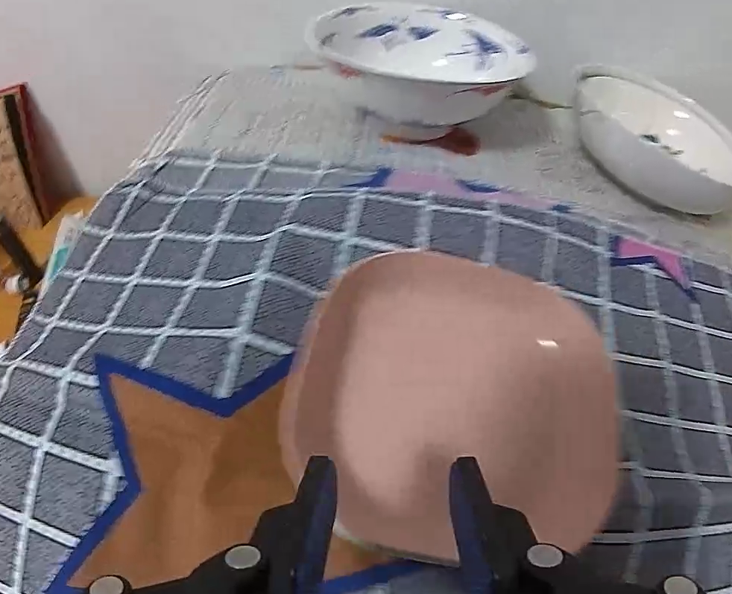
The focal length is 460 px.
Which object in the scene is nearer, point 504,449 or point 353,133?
point 504,449

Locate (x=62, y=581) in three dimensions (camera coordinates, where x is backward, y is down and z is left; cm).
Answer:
(-14.2, 12.0, 13.9)

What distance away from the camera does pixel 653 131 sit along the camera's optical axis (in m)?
0.40

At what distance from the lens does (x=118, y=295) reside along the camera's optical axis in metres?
0.24

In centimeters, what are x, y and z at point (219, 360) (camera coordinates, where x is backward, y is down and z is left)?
(-20.6, 2.9, 6.9)

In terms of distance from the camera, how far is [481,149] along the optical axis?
1.198 ft

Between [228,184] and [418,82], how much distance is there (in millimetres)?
147

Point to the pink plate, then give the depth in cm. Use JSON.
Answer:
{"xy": [452, 411], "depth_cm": 19.8}

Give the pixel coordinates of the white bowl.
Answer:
(661,143)

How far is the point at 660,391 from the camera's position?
23.0 cm

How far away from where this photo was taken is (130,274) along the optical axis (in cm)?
25.5

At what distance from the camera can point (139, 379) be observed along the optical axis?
0.638 ft

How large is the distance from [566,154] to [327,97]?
0.22m

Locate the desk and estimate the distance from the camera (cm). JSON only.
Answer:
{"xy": [221, 254], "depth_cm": 26.2}

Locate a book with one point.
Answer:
[1,158]

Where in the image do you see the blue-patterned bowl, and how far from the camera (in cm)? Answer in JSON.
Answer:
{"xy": [419, 61], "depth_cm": 39.9}

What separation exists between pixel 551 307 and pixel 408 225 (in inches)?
3.97

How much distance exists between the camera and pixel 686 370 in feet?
0.79

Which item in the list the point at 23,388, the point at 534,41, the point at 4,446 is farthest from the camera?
the point at 534,41

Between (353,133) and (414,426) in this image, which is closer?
(414,426)

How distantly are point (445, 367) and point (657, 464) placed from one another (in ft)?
0.42

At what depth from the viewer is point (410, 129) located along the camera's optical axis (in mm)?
349
